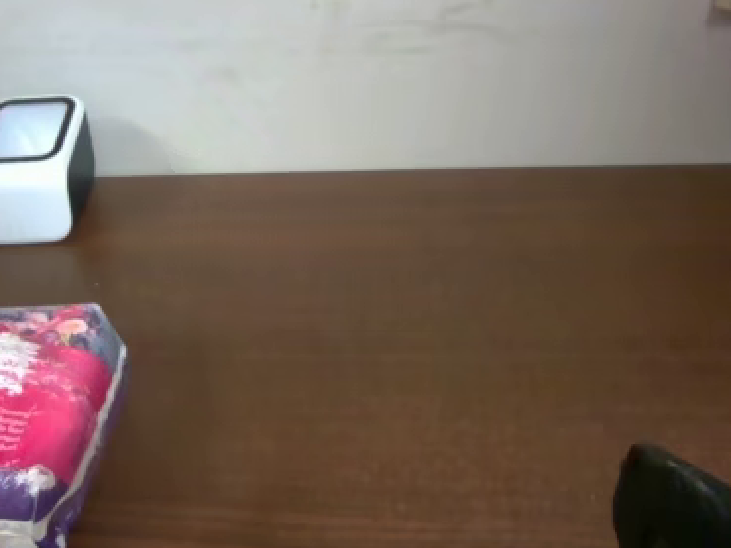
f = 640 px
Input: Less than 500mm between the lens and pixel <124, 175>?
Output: nope
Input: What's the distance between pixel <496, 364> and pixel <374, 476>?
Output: 112mm
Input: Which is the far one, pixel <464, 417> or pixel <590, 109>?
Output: Pixel <590, 109> is the farther one.
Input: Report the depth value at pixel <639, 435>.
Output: About 345mm from the camera.
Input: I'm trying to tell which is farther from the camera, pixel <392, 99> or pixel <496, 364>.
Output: That would be pixel <392, 99>.
